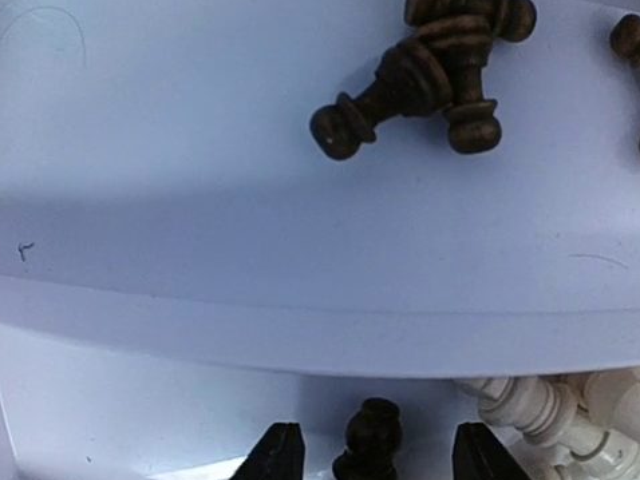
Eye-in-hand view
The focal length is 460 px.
[request] sideways + vertical offset from gripper axis to the dark pawn at (366, 472)
[millimeters] Just the number. Count right and up as positive.
[reply] (-3, -4)
